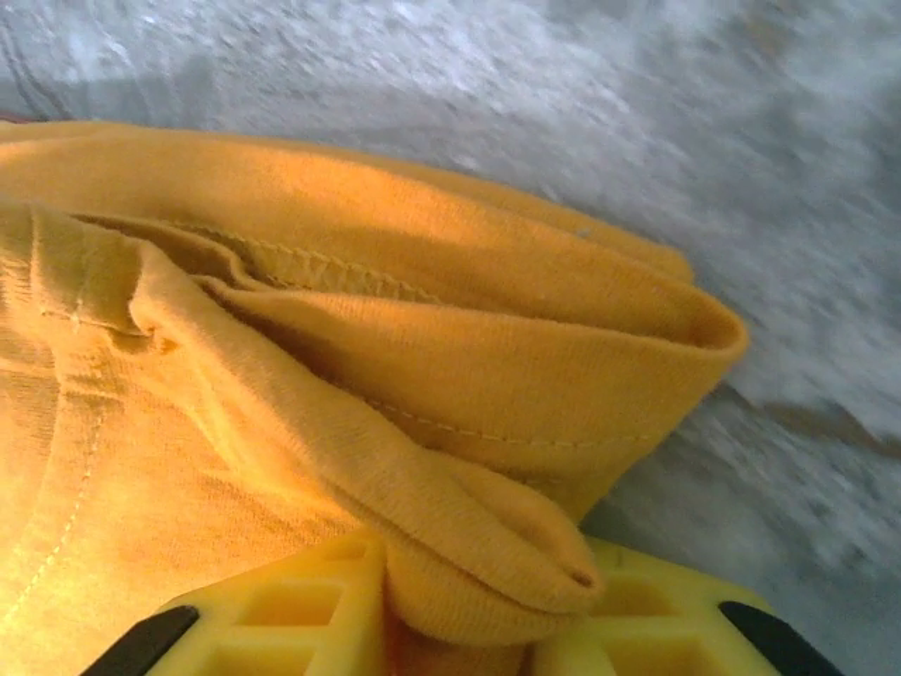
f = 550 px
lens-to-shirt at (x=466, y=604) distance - 0.063 meters
